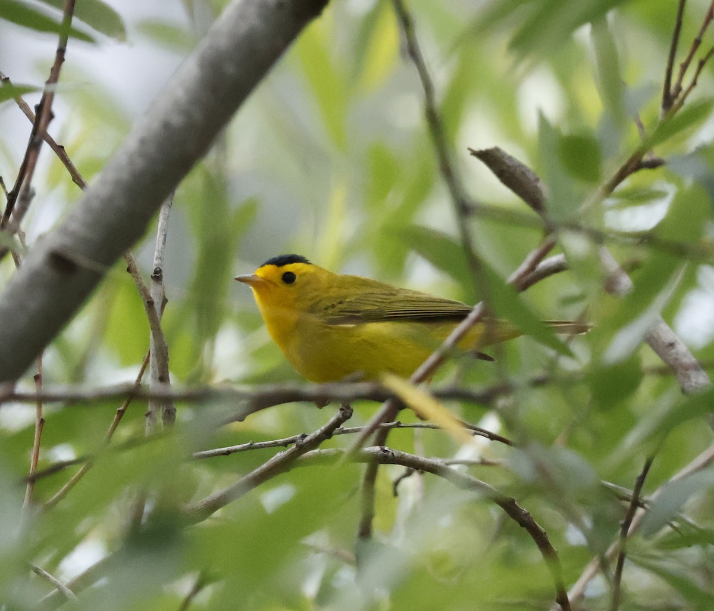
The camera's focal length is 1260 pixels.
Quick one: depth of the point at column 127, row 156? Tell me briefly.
Maybe 34.6 cm.

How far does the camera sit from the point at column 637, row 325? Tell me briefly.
It's about 34.9 cm away.

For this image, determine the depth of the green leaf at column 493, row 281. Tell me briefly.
35.8 cm from the camera.

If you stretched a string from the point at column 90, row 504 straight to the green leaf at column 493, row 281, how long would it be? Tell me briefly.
approx 12.7 cm

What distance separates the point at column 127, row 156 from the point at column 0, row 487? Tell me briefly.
About 9.6 cm apart.

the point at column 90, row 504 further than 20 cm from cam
yep

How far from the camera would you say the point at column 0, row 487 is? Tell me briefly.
Roughly 33.8 cm.

